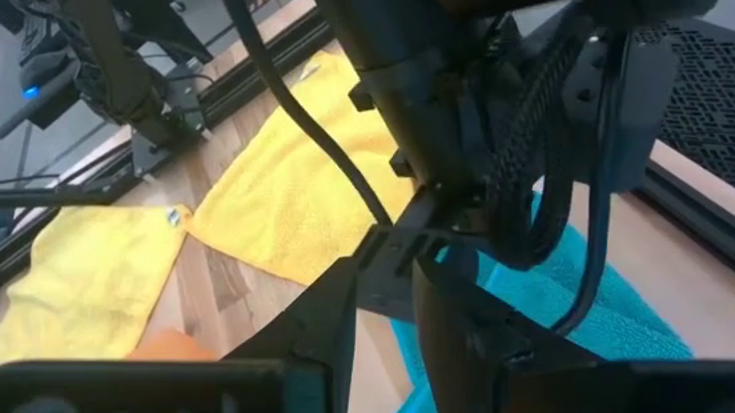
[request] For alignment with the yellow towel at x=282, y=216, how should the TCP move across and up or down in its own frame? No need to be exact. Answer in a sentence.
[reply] Move 8 cm left and 12 cm down.
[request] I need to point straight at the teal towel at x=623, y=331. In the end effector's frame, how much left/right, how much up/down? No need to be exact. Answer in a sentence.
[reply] Go 16 cm right and 11 cm down.
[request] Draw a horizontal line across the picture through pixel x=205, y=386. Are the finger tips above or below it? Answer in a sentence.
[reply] The finger tips appear above pixel x=205, y=386 in the picture.
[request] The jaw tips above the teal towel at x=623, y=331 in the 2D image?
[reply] Yes.
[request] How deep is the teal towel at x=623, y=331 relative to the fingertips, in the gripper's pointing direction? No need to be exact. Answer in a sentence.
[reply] The teal towel at x=623, y=331 is 12 cm ahead.
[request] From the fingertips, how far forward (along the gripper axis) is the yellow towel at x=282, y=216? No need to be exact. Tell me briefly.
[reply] 33 cm forward.
